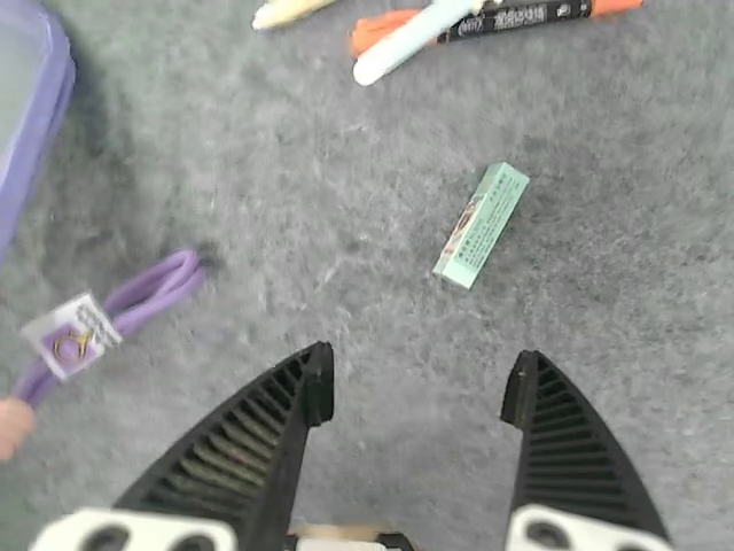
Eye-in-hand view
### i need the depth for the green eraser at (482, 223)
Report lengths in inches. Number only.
9.5

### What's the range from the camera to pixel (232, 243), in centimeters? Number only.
25.5

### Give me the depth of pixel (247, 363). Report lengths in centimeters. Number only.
25.6

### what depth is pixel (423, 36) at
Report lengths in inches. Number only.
9.2

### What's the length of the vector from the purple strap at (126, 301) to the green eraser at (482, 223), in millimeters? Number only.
176

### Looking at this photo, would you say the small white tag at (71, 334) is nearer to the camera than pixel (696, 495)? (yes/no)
Yes.

